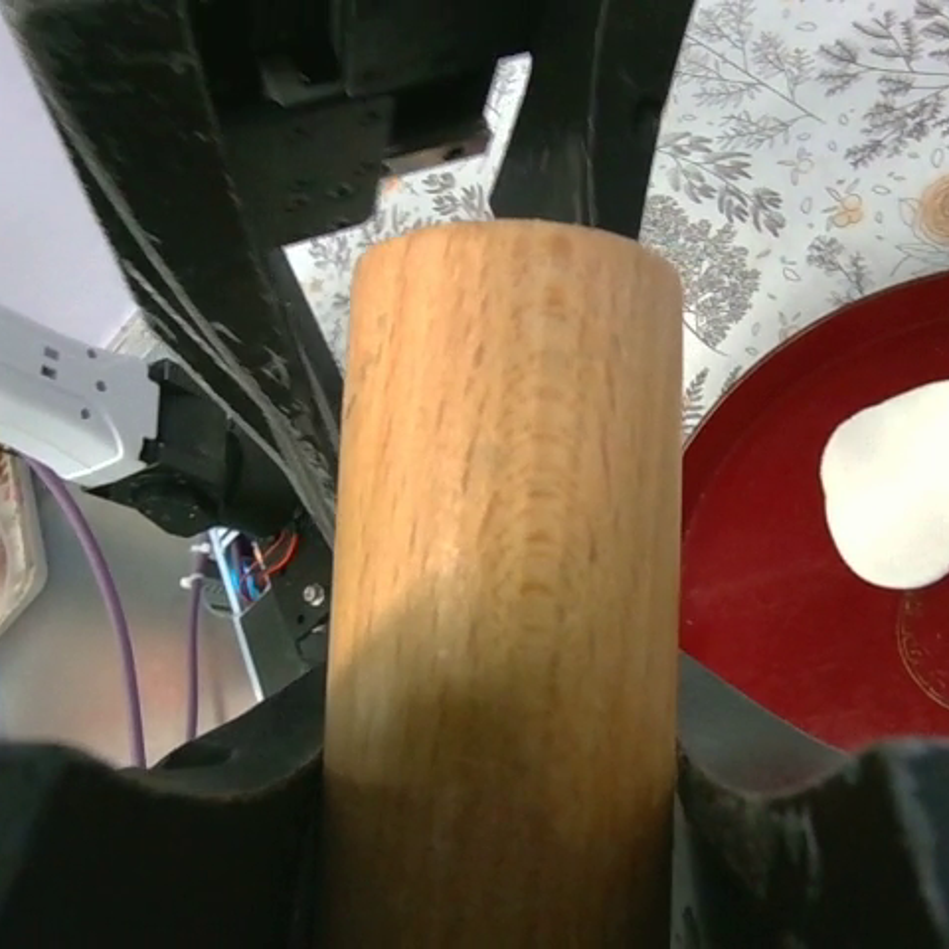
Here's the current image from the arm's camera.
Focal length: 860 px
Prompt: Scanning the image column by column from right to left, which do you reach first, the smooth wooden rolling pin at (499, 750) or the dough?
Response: the dough

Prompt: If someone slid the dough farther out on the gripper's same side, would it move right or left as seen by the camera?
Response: right

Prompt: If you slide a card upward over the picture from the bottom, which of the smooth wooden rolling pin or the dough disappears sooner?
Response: the smooth wooden rolling pin

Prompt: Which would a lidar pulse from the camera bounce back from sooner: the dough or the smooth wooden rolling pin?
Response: the smooth wooden rolling pin

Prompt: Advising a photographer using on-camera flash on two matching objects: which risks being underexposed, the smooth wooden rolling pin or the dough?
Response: the dough

